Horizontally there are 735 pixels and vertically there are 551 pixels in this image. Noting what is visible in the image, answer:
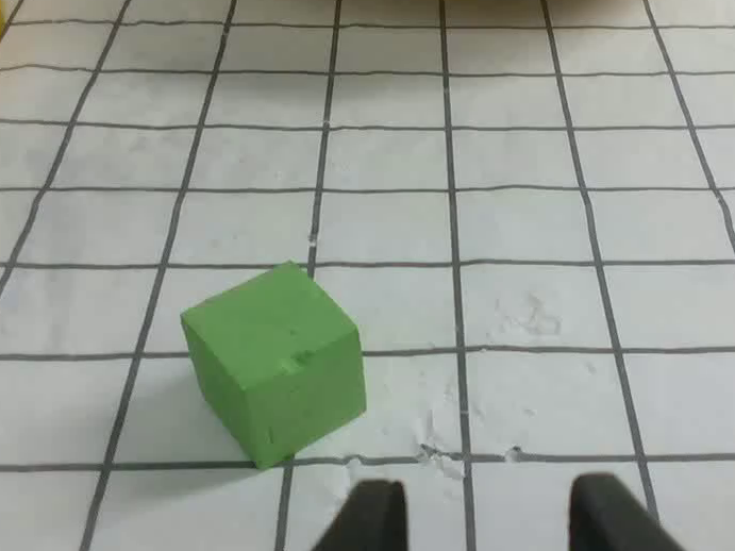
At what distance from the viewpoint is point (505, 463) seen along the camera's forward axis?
256mm

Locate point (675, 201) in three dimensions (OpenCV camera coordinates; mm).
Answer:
(109, -26, 333)

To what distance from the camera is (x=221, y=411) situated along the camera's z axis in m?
0.264

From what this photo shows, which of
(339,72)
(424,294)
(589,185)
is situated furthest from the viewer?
(339,72)

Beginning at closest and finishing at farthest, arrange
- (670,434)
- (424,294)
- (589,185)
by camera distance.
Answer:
(670,434) < (424,294) < (589,185)

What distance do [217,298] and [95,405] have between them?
0.175ft

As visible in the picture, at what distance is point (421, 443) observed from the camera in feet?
0.862

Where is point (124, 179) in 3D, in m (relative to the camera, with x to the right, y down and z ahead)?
(-0.087, -0.035, 0.358)

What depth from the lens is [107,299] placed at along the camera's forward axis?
0.312 metres

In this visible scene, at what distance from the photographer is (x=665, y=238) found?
31.9 cm

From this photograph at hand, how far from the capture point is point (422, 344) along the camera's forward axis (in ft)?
0.952

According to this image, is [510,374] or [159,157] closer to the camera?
[510,374]

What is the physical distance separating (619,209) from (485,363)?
3.45 inches

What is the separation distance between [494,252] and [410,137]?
0.072 meters

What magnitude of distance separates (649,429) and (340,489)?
0.086 metres

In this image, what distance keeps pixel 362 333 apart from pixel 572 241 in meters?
0.081

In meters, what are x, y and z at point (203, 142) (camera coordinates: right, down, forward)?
(-0.062, -0.050, 0.374)

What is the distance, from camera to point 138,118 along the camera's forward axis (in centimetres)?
38.7

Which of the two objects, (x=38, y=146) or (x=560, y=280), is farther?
(x=38, y=146)

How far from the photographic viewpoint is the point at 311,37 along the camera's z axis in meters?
0.427

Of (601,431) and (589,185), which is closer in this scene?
(601,431)

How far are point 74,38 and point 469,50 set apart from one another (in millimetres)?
171

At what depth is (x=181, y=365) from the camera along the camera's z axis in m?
0.289
